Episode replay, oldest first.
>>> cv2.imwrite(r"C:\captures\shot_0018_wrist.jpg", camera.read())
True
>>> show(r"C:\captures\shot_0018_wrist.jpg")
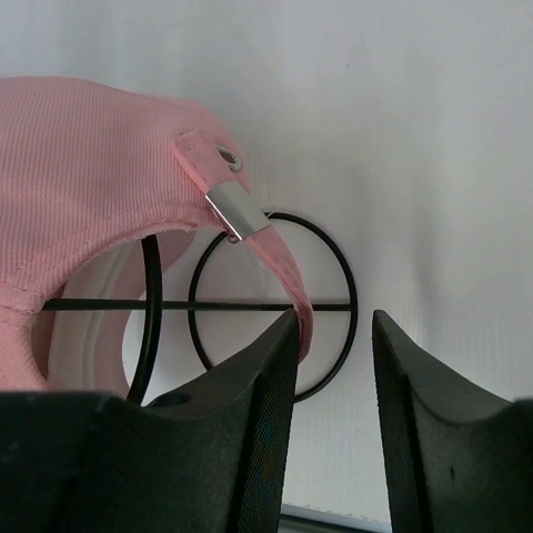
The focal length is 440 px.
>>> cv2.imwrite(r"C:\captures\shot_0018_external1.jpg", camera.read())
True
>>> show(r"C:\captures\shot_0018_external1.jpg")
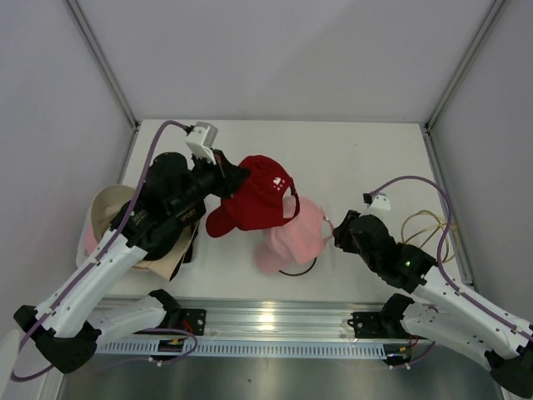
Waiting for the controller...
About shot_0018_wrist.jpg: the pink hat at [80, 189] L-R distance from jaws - Left: 77 millimeters
